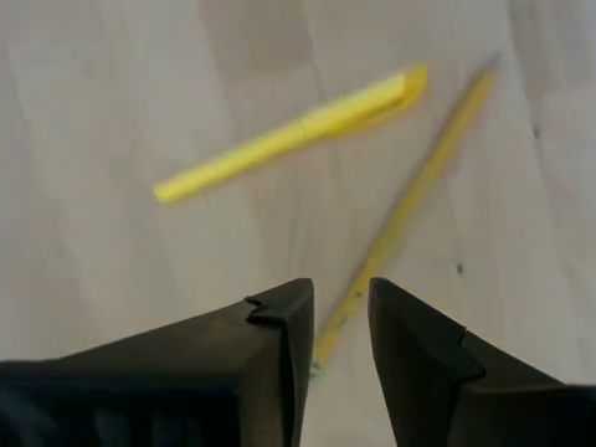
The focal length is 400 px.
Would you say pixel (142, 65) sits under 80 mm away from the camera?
no
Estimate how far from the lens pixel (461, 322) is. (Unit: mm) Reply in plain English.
The estimated depth of pixel (461, 322) from the camera is 198 mm.
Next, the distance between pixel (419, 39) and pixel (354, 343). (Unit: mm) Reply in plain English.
The distance from pixel (419, 39) to pixel (354, 343) is 149 mm.
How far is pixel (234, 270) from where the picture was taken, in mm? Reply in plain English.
The distance between the lens and pixel (234, 270) is 195 mm.
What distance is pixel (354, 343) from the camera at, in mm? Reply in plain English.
The distance from the camera to pixel (354, 343) is 197 mm.
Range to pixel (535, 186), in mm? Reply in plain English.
The picture puts pixel (535, 186) at a depth of 195 mm.
